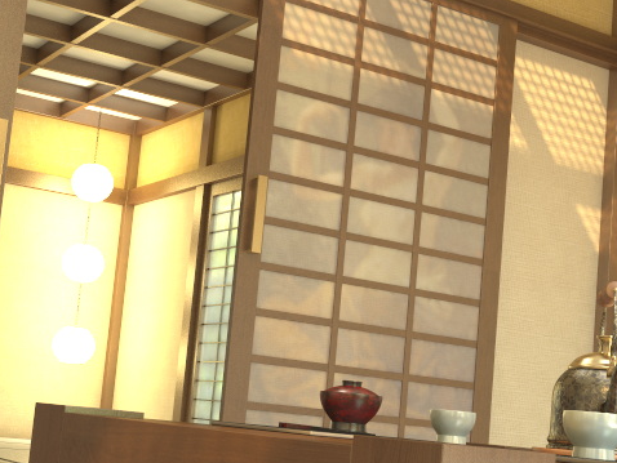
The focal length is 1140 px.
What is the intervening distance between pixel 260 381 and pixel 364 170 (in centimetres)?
99

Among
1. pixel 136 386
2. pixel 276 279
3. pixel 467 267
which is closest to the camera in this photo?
pixel 276 279

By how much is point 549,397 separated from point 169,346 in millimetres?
4788

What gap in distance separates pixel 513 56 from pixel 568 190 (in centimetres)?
72

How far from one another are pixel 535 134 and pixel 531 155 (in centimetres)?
10

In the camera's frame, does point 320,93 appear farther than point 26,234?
No

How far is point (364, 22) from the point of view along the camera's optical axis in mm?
4804

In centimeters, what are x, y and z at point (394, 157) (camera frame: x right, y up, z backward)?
(36, 31, -483)

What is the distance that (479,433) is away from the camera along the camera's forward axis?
4.93m

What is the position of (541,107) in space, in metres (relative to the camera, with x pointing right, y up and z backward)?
(1.09, 0.58, -5.46)

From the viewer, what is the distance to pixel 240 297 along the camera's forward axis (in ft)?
14.3

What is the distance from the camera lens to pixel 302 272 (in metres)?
4.52

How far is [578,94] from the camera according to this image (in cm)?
560

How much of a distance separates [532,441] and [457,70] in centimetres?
172

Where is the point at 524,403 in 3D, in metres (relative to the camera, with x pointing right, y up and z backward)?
(0.99, -0.78, -5.24)

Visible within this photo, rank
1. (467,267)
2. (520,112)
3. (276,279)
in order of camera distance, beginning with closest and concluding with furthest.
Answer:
(276,279) < (467,267) < (520,112)

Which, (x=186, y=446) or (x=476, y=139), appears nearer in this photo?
(x=186, y=446)

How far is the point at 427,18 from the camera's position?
5.00 m

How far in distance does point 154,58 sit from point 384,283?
4357mm

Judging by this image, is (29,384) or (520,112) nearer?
(520,112)

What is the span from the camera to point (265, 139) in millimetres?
4483

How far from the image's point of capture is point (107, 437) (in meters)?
1.53

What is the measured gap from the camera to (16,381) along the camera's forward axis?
995cm
